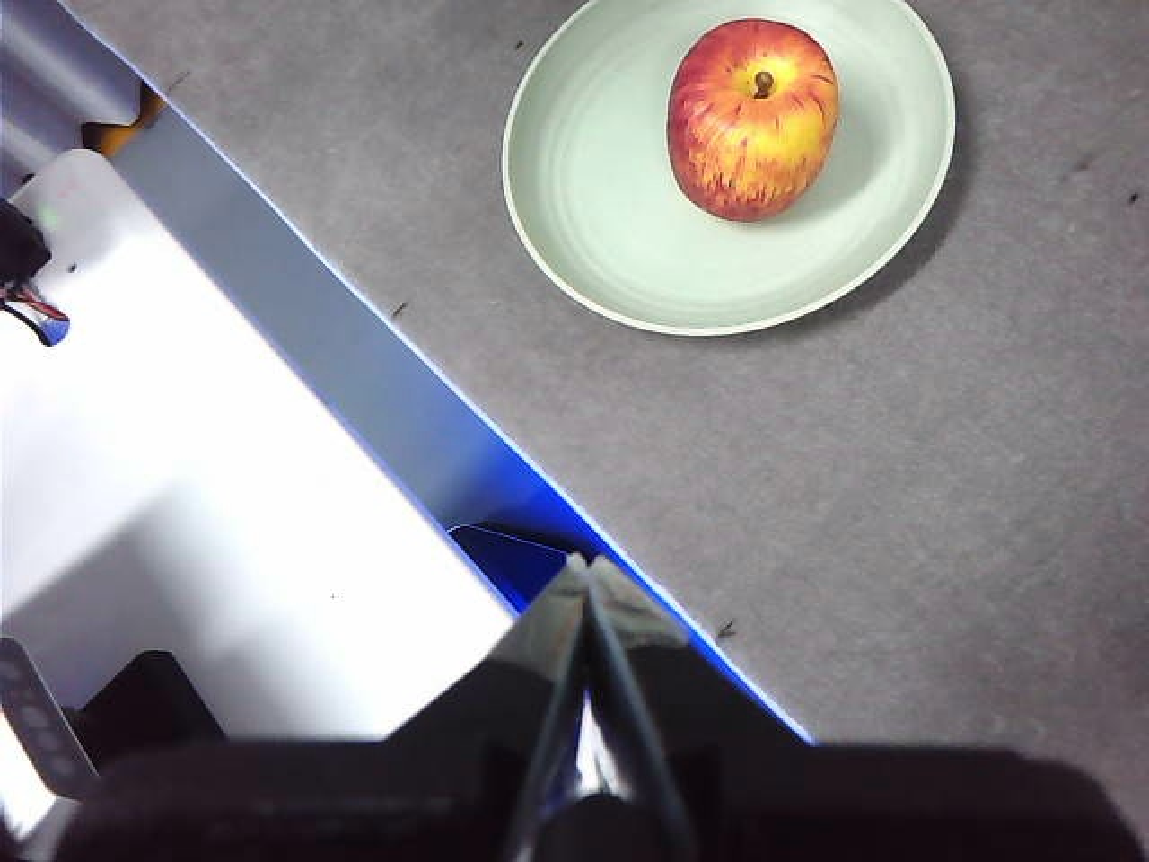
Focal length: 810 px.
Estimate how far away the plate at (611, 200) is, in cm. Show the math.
Physical size ~ 19.7 cm
Opposite edges: (501, 168), (947, 168)
Size in the image = 947 - 501 = 446 px
Depth = focal length * physical size / size in the image = 810 * 19.7 / 446 = 35.8 cm
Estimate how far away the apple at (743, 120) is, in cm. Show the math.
Physical size ~ 6.6 cm
Opposite edges: (668, 120), (837, 120)
Size in the image = 837 - 668 = 169 px
Depth = focal length * physical size / size in the image = 810 * 6.6 / 169 = 31.6 cm
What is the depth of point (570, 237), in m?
0.384
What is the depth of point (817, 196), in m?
0.370
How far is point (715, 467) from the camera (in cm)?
34.6
